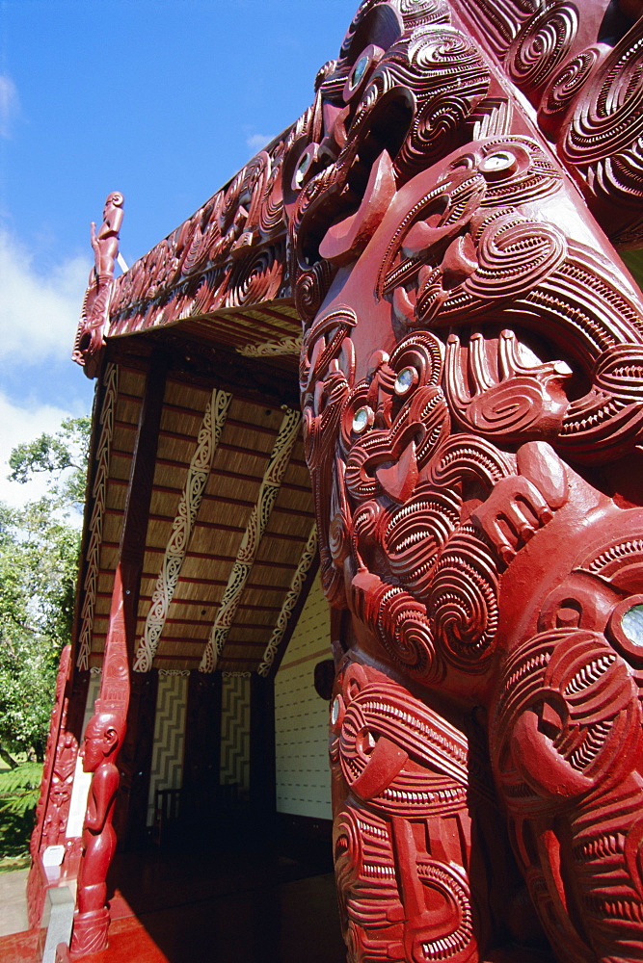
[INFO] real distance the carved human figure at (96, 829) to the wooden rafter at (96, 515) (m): 1.7
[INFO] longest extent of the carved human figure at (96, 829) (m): 1.1
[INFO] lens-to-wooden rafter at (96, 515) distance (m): 4.4
